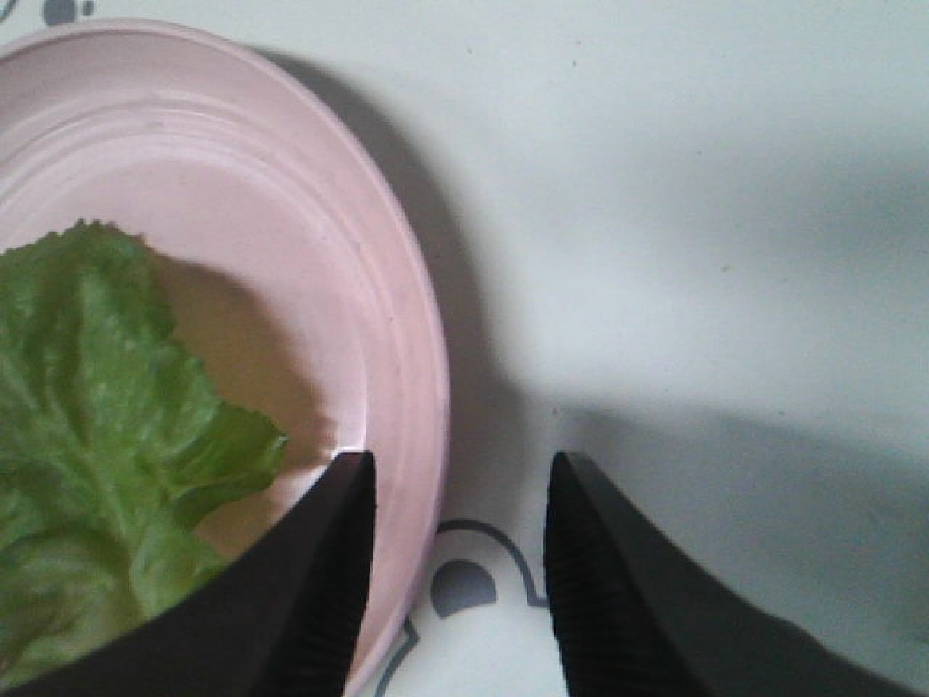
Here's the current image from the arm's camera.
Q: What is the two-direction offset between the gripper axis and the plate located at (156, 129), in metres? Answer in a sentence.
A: The sideways and vertical offset from the gripper's axis to the plate located at (156, 129) is 0.090 m to the left and 0.048 m up.
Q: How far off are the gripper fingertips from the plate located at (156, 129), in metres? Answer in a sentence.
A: The Euclidean distance from the gripper fingertips to the plate located at (156, 129) is 0.157 m.
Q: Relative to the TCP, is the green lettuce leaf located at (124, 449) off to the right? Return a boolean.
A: false
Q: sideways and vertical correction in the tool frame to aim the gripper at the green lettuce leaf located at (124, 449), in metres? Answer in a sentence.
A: To line the gripper up with the green lettuce leaf located at (124, 449) in its own frame, it should move 0.083 m to the left and 0.020 m down.
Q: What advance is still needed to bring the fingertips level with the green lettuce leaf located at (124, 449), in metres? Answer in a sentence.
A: Moving straight along its axis, the tool tip reaches the level of the green lettuce leaf located at (124, 449) after 0.053 m.
